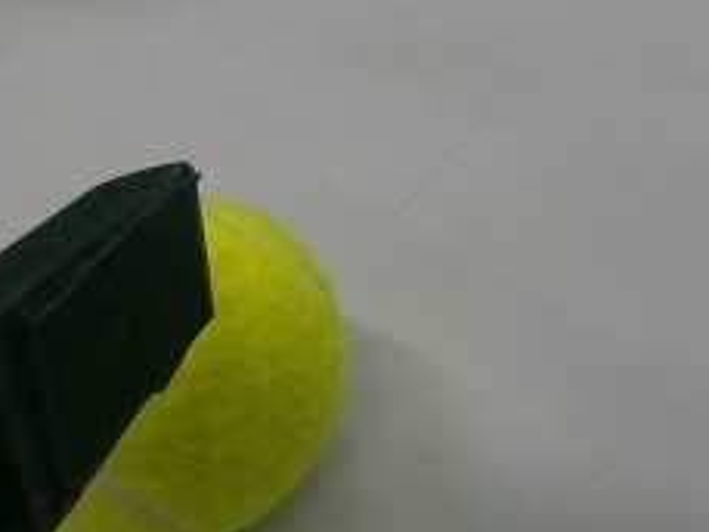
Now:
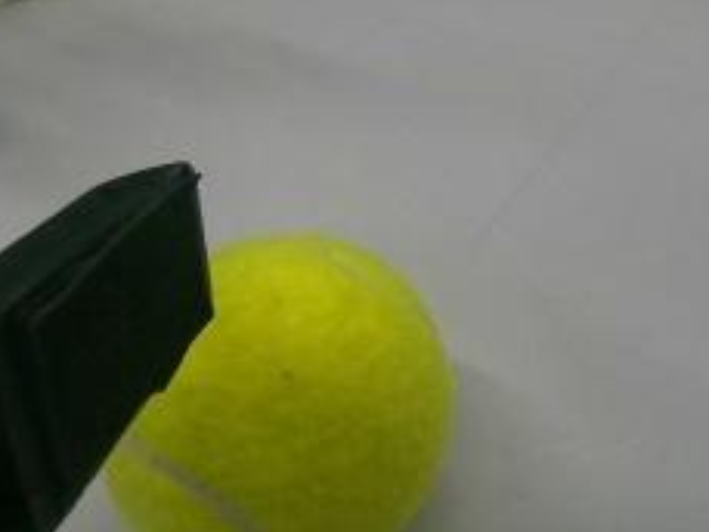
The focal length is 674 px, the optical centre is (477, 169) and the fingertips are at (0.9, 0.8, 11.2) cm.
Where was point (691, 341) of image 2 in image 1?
[613, 309]
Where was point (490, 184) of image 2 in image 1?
[415, 152]
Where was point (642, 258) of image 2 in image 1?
[567, 227]
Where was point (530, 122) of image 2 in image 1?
[461, 92]
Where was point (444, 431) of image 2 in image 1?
[333, 390]
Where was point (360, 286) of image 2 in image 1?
[242, 243]
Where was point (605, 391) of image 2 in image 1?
[518, 355]
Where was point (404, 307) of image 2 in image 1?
[290, 266]
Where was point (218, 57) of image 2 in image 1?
[143, 27]
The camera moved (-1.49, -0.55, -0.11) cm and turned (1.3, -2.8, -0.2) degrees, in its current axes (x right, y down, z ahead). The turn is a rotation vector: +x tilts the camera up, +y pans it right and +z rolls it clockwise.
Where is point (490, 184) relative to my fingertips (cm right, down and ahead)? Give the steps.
In image 1: (415, 152)
Lens distortion: small
With the camera's turn undone = (415, 152) rotated by (-1.3, 2.8, 0.2) degrees = (448, 167)
Parallax in x = 448 − 490 = -42 px
Pixels from centre = 448 − 477 = -29 px
Depth = (focal length × move right − pixels from centre × move ahead) ÷ parallax = (674 × (-1.49) − (-29) × (-0.11)) ÷ (-42) = (-1004.26 − 3.19) ÷ (-42) = -1007.45 ÷ (-42) = 24.0 cm
Right of the camera = (x − centre x) × depth ÷ focal length = (490 − 477) × 24.0 ÷ 674 = 0.5 cm
Down from the camera = (y − centre y) × depth ÷ focal length = (184 − 169) × 24.0 ÷ 674 = 0.5 cm
Offset = (right, down, depth) − fingertips = (0.5, 0.5, 24.0) − (0.9, 0.8, 11.2) = (-0.4, -0.3, 12.8) cm
Between the fingers? no
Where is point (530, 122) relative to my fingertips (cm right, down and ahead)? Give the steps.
In image 1: (461, 92)
Lens distortion: small
With the camera's turn undone = (461, 92) rotated by (-1.3, 2.8, 0.2) degrees = (494, 107)
Parallax in x = 494 − 530 = -36 px
Pixels from centre = 494 − 477 = 17 px
Depth = (focal length × move right − pixels from centre × move ahead) ÷ parallax = (674 × (-1.49) − 17 × (-0.11)) ÷ (-36) = (-1004.26 − (-1.87)) ÷ (-36) = -1002.39 ÷ (-36) = 27.8 cm
Right of the camera = (x − centre x) × depth ÷ focal length = (530 − 477) × 27.8 ÷ 674 = 2.2 cm
Down from the camera = (y − centre y) × depth ÷ focal length = (122 − 169) × 27.8 ÷ 674 = -1.9 cm
Offset = (right, down, depth) − fingertips = (2.2, -1.9, 27.8) − (0.9, 0.8, 11.2) = (1.3, -2.7, 16.6) cm
Between the fingers? no
